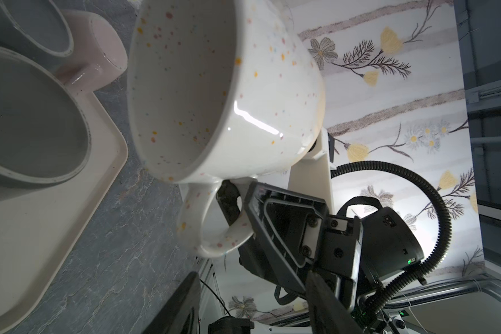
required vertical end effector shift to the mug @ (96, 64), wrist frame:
8.9 cm up
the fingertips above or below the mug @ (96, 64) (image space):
below
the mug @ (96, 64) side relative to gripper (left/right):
left
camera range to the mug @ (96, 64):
20.1 cm
